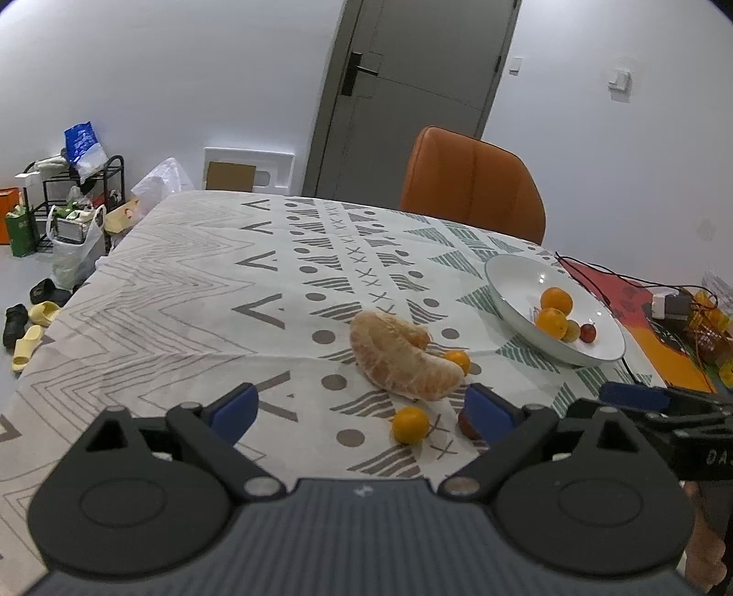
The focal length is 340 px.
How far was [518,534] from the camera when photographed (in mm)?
43

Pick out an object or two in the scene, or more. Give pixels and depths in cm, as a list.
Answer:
- patterned tablecloth (183, 284): 27.9 cm
- peeled pomelo segment (403, 362): 23.2 cm

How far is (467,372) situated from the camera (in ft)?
0.86

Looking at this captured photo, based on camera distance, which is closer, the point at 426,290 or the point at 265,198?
the point at 426,290

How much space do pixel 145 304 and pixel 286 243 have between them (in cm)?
18.4

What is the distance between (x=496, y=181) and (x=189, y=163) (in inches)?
56.69

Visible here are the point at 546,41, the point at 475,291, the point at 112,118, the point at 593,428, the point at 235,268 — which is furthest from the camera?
the point at 112,118

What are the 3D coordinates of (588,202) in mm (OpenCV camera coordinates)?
(829, -381, 1013)

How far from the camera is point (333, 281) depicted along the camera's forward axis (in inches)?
13.39

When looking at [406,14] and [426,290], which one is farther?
[406,14]

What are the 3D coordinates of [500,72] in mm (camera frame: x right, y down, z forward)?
(751, -1266, 1419)

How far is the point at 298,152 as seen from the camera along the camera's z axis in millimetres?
1564

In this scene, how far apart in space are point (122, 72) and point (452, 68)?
5.562ft

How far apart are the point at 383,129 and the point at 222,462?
1773 millimetres

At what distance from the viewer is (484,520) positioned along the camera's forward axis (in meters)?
0.05

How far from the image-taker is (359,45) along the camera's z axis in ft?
4.20

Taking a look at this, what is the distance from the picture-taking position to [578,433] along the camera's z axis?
0.253 feet

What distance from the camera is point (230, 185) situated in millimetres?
1529
